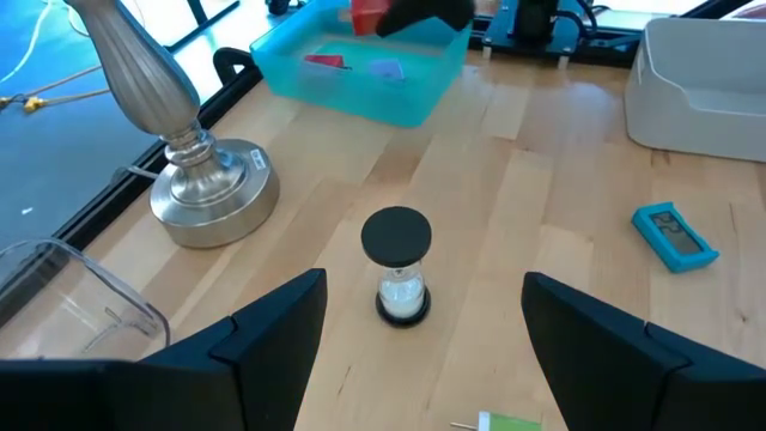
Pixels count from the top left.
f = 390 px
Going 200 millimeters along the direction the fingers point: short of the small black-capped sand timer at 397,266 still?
no
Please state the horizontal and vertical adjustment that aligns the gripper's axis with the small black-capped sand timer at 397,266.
left 3 millimeters / down 55 millimeters
